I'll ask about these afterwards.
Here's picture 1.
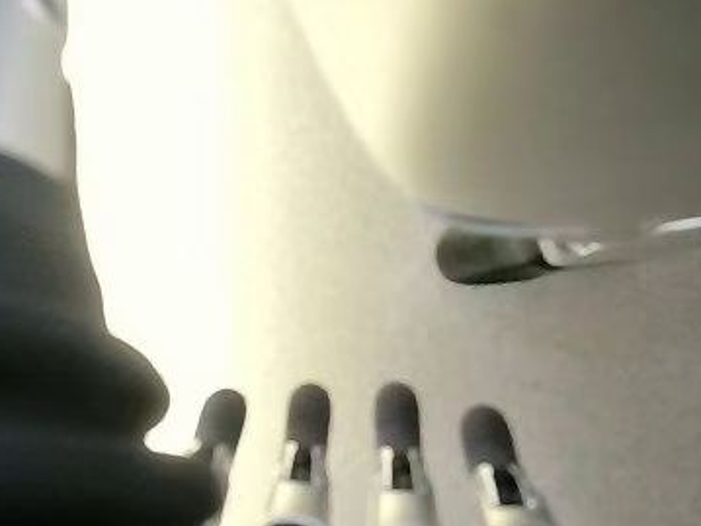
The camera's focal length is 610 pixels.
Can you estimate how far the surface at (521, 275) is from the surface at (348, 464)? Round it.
26 cm
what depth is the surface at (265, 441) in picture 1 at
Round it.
63 cm
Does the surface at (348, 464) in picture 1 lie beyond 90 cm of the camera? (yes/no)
No
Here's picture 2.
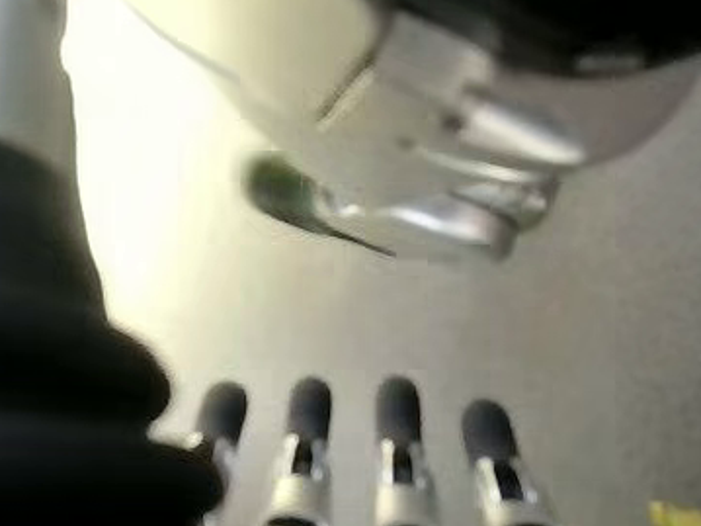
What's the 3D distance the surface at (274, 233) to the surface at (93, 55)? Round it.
27 cm
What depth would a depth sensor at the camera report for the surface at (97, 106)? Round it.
66 cm
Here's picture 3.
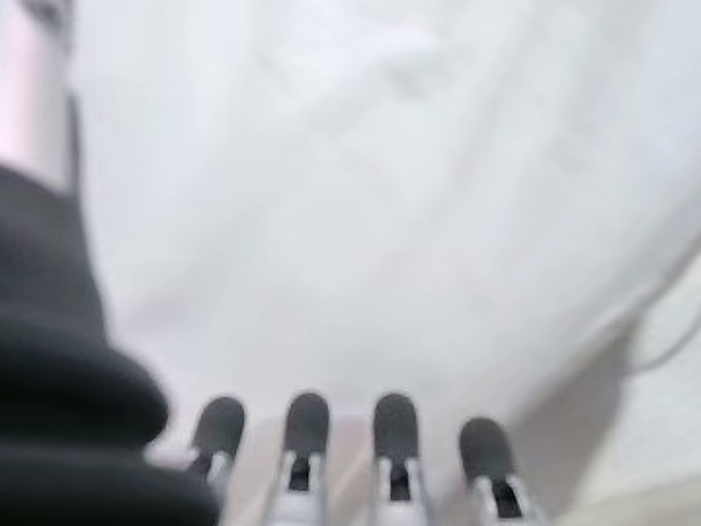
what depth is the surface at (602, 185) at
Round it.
33 cm
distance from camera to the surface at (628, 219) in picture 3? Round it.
33 cm
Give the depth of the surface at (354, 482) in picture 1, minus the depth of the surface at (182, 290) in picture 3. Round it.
36 cm
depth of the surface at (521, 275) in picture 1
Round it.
62 cm
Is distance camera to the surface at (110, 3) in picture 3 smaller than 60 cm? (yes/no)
Yes
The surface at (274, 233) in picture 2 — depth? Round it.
65 cm
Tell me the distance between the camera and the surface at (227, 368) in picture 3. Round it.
26 cm
